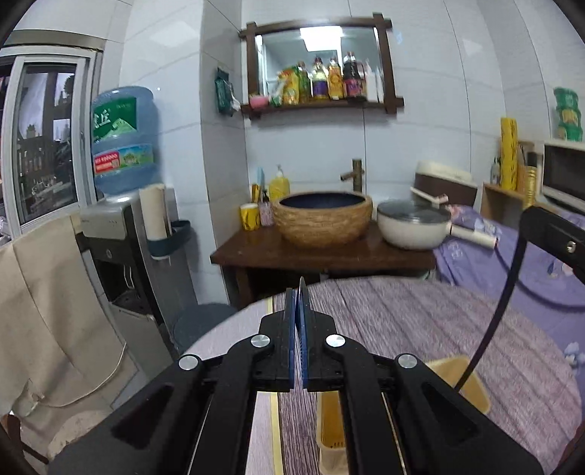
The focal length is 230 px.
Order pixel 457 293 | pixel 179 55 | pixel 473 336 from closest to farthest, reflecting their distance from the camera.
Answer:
pixel 473 336 → pixel 457 293 → pixel 179 55

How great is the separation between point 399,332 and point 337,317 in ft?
0.425

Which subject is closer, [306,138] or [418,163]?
[418,163]

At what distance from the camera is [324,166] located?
3.518 ft

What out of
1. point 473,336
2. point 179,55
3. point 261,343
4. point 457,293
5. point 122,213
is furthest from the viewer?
point 179,55

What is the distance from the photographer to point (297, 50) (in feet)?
2.904

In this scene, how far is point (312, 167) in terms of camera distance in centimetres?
108.5

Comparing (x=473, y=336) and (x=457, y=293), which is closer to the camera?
(x=473, y=336)

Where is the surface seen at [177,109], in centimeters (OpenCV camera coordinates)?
(-43.3, -47.7, 69.7)

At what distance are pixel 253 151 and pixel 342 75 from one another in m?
0.572

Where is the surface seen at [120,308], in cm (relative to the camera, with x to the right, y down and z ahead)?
(-70.3, 29.0, 72.8)

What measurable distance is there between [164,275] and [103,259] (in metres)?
0.261

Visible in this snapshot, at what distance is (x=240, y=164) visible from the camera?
1057 millimetres

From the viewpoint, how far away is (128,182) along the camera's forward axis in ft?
2.105

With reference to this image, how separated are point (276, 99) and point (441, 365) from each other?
3.526 feet

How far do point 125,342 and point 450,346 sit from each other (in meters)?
1.245

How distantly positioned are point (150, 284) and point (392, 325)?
0.749 m

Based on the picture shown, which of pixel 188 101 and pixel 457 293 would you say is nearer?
pixel 457 293

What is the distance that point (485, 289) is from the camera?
0.538m

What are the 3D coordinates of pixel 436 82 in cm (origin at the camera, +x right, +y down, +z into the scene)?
(71.3, -77.2, 79.8)

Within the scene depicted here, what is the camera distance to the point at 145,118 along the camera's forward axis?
0.625m

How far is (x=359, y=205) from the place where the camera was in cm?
74.8

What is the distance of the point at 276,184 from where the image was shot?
1074 mm
